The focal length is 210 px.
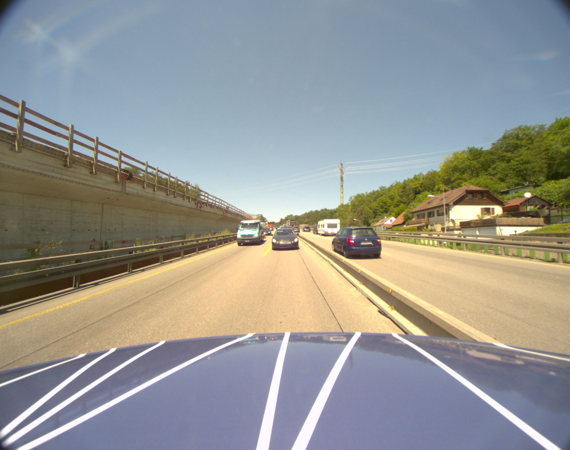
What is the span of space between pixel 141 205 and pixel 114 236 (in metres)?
2.47

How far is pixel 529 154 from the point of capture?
54.5 meters

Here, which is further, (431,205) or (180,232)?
(431,205)

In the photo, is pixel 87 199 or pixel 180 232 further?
pixel 180 232

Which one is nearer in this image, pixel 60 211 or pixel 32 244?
pixel 32 244

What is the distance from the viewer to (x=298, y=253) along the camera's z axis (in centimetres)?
1274

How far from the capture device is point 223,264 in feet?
31.7

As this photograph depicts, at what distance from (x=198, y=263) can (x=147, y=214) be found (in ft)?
25.2

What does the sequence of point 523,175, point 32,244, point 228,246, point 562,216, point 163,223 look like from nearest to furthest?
point 32,244 < point 163,223 < point 228,246 < point 562,216 < point 523,175

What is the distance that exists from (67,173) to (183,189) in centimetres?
966

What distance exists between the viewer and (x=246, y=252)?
14507mm

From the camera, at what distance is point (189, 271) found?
847 centimetres

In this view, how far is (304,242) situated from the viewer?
20.1m

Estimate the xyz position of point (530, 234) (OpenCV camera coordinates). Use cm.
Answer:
(2703, 109, 2259)

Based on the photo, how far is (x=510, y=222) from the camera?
89.6 ft

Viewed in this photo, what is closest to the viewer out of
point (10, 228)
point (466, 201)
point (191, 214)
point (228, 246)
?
point (10, 228)

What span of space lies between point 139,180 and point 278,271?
10.6 meters

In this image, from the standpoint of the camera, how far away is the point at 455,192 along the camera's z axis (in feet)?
133

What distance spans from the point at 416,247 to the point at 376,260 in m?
8.42

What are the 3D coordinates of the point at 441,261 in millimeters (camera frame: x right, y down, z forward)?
(6779, 1578, 8908)

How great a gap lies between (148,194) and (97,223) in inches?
134

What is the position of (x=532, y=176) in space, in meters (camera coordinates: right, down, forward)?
(66.12, -12.84, 55.15)

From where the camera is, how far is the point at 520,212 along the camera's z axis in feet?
97.3
